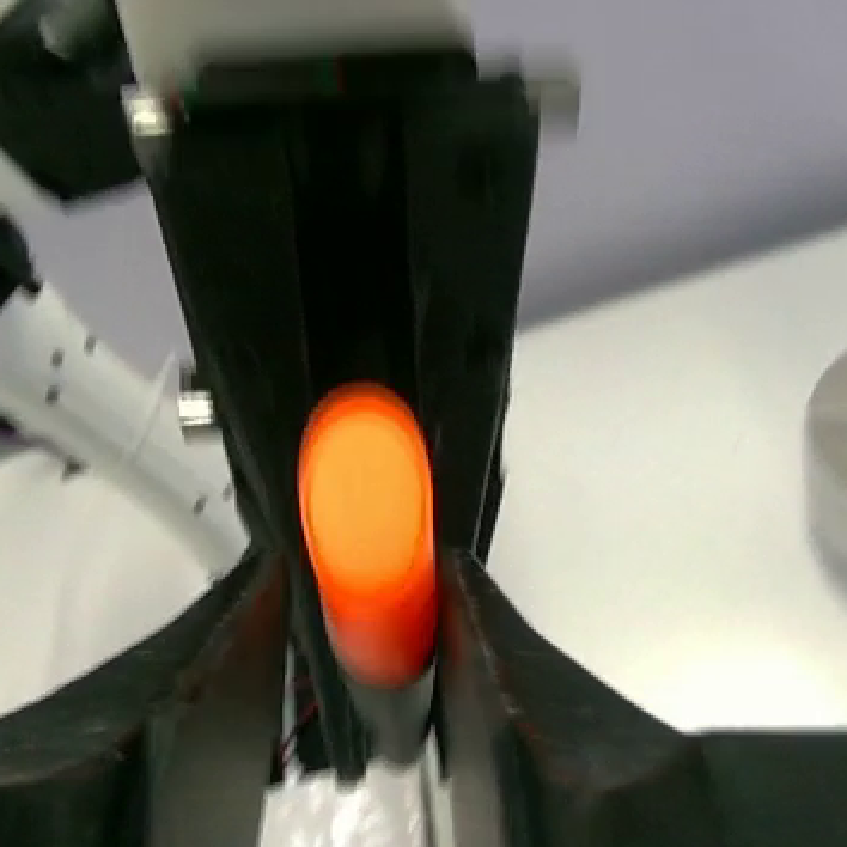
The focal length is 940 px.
### Tell me the distance between the camera and the orange cap. Use millimeters. A rough figure will do. Answer in JSON.
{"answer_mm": 111}

